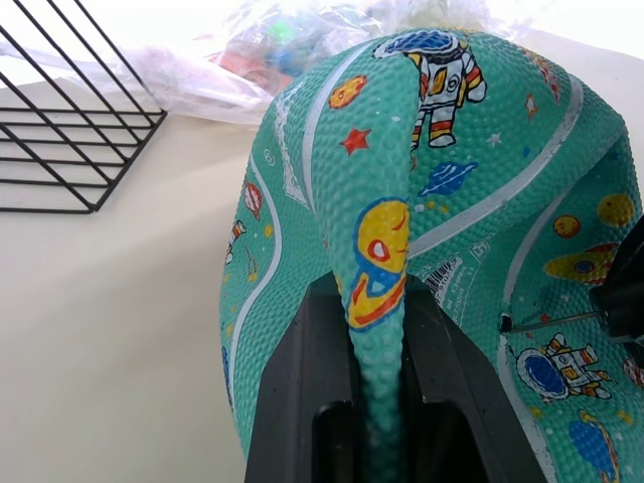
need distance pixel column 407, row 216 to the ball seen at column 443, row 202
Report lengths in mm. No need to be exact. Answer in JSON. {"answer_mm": 42}
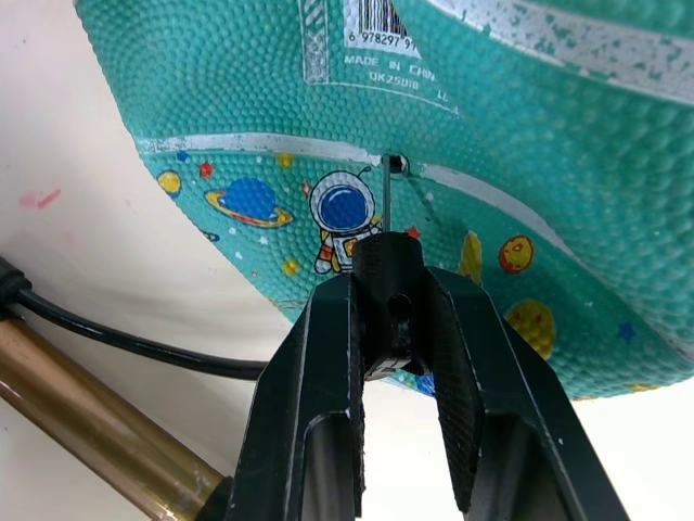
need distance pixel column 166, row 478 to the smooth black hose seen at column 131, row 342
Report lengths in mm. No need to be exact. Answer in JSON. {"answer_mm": 57}
